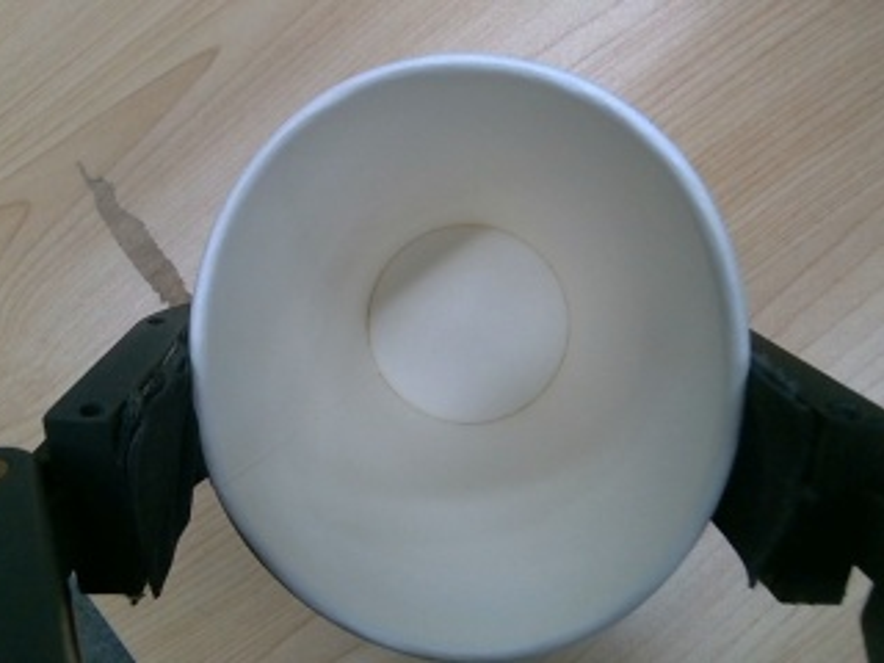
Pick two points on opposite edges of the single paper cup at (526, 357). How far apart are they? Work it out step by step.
True size ≈ 7.5 cm
Edge pixels: (191, 357), (747, 357)
Size in pixels = 747 - 191 = 556 px
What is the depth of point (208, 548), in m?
0.17
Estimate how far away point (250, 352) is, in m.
0.09
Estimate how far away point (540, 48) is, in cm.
16.9
